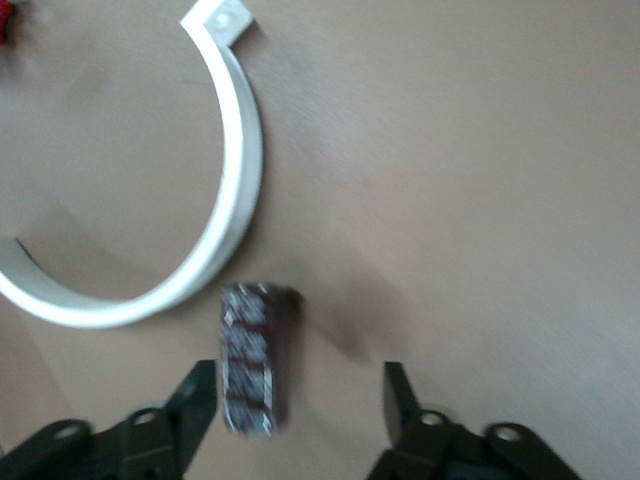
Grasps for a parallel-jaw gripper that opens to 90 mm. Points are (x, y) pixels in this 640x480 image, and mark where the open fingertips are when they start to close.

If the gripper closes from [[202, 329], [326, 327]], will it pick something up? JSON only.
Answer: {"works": true}

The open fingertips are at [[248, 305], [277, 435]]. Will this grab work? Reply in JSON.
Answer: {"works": false, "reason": "finger_hits_object"}

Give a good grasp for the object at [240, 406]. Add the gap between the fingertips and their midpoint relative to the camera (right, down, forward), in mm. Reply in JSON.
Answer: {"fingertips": [[216, 345], [310, 348]], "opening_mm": 47, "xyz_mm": [-29, 48, 182]}

